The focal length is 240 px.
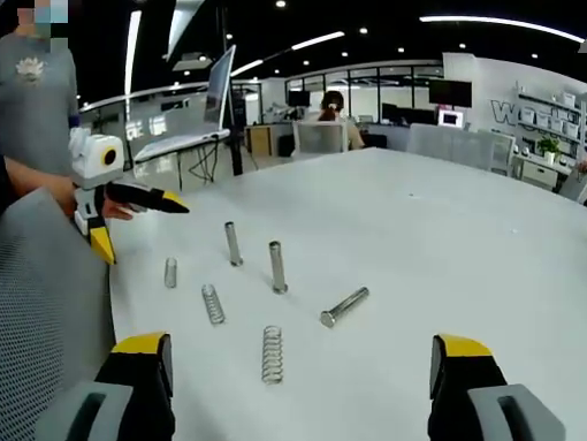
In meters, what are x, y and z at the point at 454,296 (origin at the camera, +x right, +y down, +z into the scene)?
(0.178, 0.082, 0.218)

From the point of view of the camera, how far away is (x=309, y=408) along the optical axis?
13.4 centimetres

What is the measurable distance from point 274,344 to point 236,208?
35.6 centimetres

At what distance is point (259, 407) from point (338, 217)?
34.4 cm

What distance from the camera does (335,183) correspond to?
63.1 cm

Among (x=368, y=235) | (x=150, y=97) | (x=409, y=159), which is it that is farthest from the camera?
(x=150, y=97)

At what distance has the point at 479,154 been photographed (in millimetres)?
848

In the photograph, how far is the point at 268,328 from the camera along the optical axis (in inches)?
8.26

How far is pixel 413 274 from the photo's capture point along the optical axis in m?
0.264

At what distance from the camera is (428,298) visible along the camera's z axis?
22.2 centimetres

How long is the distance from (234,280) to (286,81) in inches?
238.52

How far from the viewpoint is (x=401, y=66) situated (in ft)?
13.629

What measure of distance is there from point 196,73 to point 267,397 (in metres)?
6.334

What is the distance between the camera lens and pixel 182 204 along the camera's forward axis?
337 mm

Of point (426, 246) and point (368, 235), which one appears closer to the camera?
point (426, 246)

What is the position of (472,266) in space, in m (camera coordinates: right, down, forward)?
(0.242, 0.058, 0.260)

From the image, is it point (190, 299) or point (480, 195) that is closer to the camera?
point (190, 299)

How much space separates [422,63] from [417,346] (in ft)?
18.394

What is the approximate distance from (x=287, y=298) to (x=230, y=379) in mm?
107

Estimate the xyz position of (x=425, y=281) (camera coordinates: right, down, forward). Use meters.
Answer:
(0.155, 0.070, 0.250)

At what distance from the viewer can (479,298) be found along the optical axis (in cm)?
20.5

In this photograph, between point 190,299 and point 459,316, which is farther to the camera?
point 190,299

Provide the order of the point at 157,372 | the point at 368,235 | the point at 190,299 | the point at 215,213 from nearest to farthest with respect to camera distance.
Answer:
the point at 157,372 → the point at 190,299 → the point at 368,235 → the point at 215,213
